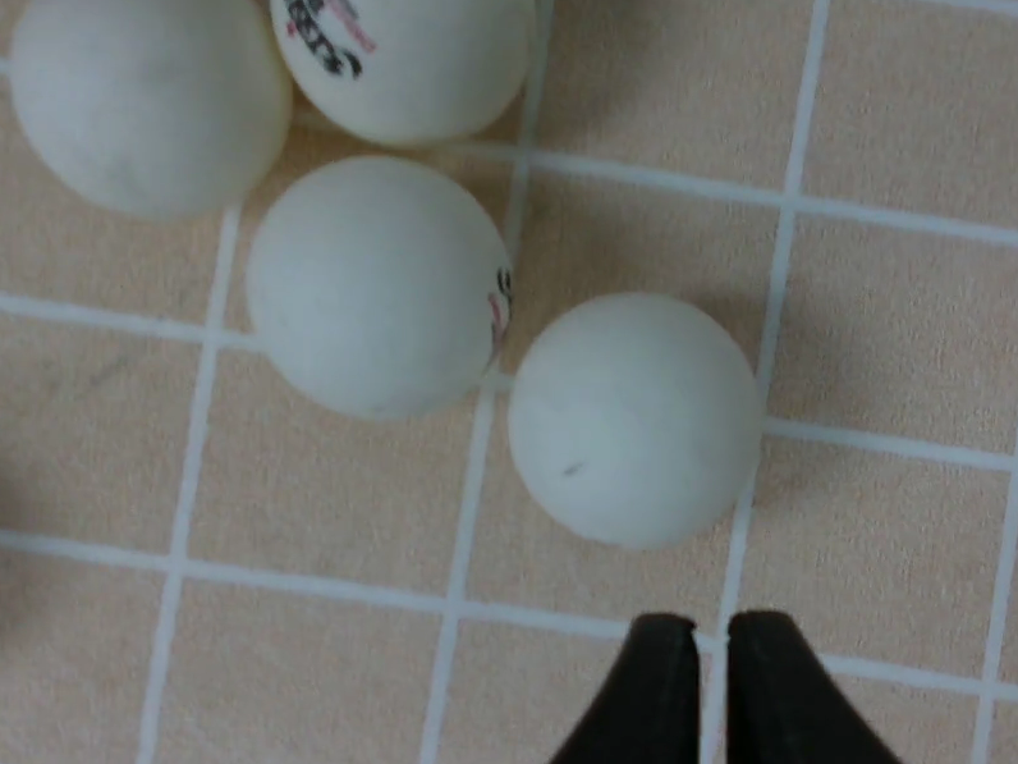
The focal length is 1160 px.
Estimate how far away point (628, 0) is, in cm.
20.5
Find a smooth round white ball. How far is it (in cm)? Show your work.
Position in the image: (147, 74)
Opposite edges: (25, 134), (270, 36)
Size in pixels = sqrt((270 - 25)^2 + (134 - 36)^2) = 264 px
True size ≈ 3.8 cm
Distance = focal length * true size / size in pixels = 1160 * 3.8 / 264 = 16.7 cm
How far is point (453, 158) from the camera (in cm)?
20.4
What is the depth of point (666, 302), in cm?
17.9
